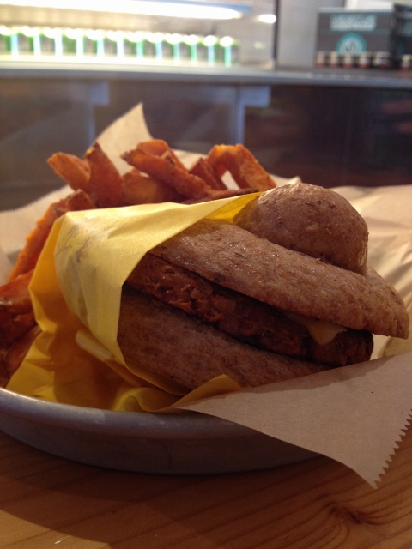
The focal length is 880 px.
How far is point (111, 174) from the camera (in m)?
0.44
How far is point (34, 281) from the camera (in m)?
0.40
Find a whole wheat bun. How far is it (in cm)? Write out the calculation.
Position in the image: (287, 279)
Endpoints: (168, 240), (408, 320)
Span in the image = √((408 − 168)² + (320 − 240)²) = 253 px
Physical span ≈ 9.1 cm
Depth = focal length × physical span ÷ span in the image = 880 × 9.1 ÷ 253 = 31.7 cm
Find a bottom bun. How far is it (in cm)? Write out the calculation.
Position in the image: (195, 348)
Endpoints: (119, 324), (327, 369)
Span in the image = √((327 − 119)² + (369 − 324)²) = 213 px
Physical span ≈ 7.8 cm
Depth = focal length × physical span ÷ span in the image = 880 × 7.8 ÷ 213 = 32.2 cm
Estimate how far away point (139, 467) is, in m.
0.32
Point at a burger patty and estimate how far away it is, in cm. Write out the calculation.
Position in the image: (244, 316)
Endpoints: (132, 273), (364, 360)
Span in the image = √((364 − 132)² + (360 − 273)²) = 248 px
Physical span ≈ 9.2 cm
Depth = focal length × physical span ÷ span in the image = 880 × 9.2 ÷ 248 = 32.6 cm
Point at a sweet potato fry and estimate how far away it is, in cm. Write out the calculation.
Position in the image: (45, 231)
Endpoints: (8, 279), (81, 190)
Span in the image = √((81 − 8)² + (279 − 190)²) = 115 px
Physical span ≈ 5.6 cm
Depth = focal length × physical span ÷ span in the image = 880 × 5.6 ÷ 115 = 42.9 cm
